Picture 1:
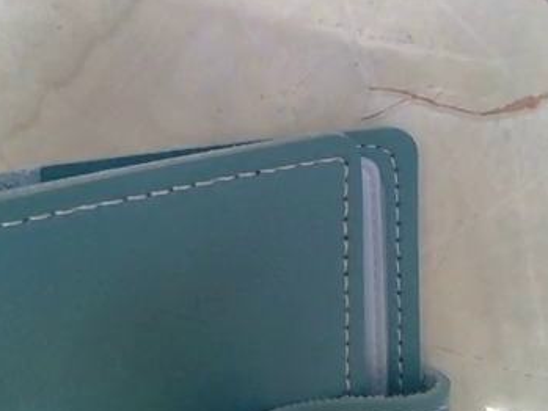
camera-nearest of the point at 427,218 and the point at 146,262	The point at 146,262
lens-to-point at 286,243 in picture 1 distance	9.2cm
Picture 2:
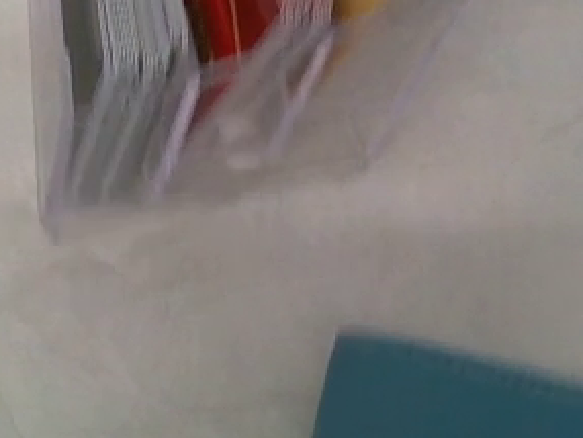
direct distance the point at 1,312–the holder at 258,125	8.6cm
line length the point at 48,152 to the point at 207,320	6.4cm
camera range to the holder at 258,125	21.8cm
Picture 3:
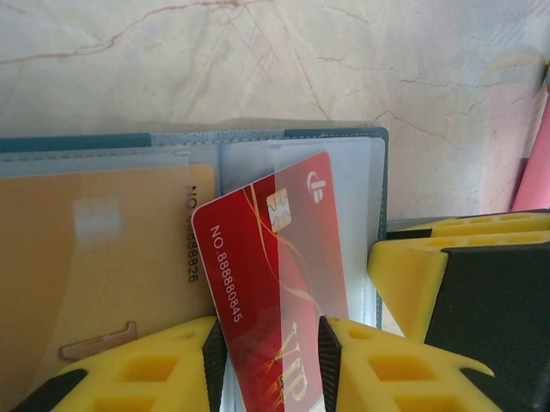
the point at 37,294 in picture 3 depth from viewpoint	6.8cm
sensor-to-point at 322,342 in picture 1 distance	9.6cm
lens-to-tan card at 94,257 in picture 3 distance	7.4cm
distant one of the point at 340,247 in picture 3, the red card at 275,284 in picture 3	The point at 340,247 in picture 3
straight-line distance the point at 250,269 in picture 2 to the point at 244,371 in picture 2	2.9cm
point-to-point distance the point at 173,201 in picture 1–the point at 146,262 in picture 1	0.9cm
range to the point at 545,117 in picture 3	28.6cm
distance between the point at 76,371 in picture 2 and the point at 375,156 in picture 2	10.4cm
